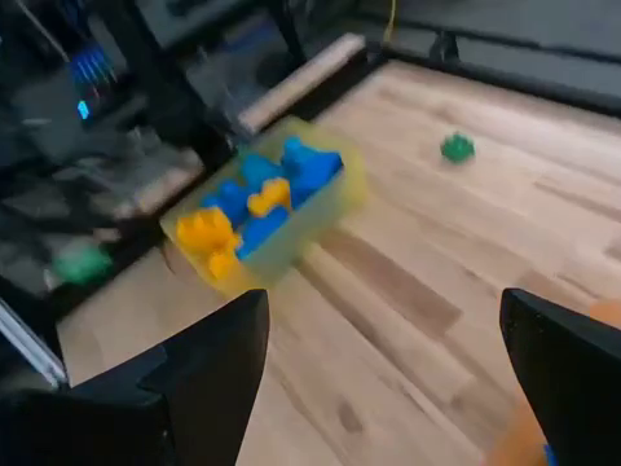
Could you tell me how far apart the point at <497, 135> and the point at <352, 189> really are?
Just about 8.4 in.

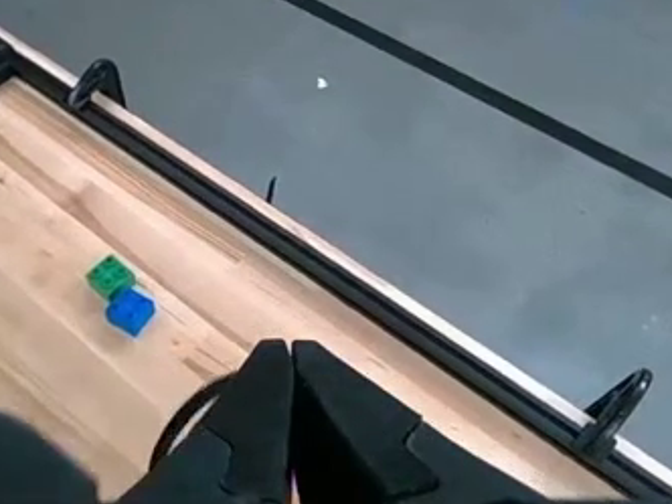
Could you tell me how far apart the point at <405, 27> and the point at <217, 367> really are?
Just about 78.7 in.

